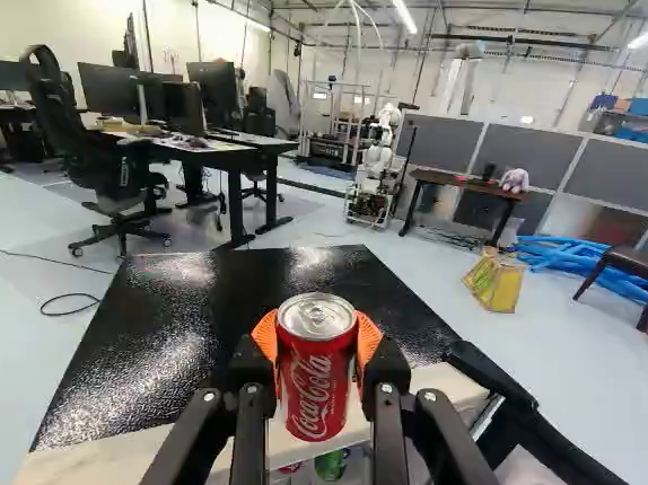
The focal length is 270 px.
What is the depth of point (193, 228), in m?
2.537
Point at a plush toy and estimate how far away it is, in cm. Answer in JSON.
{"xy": [514, 182], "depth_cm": 243.6}
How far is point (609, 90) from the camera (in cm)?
494.1
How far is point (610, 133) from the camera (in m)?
2.489
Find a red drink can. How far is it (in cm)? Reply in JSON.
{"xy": [315, 320], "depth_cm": 17.5}
